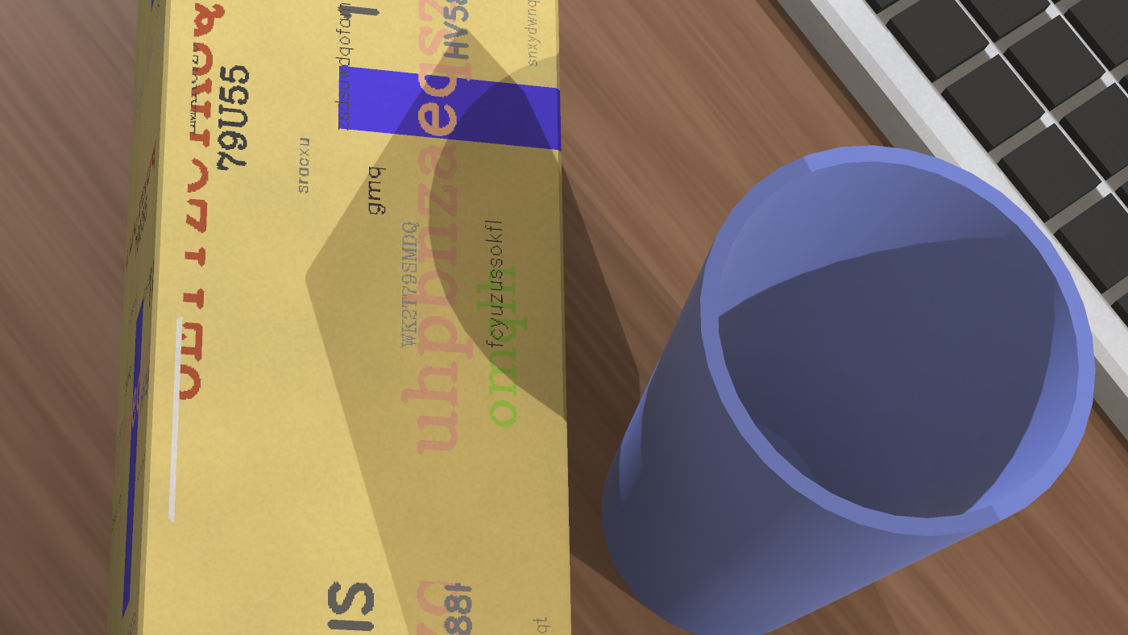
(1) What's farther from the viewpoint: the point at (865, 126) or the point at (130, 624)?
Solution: The point at (865, 126).
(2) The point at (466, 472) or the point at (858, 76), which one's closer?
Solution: The point at (466, 472).
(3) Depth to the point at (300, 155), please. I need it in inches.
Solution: About 18.0 in.
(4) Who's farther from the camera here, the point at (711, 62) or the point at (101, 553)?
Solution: The point at (711, 62).
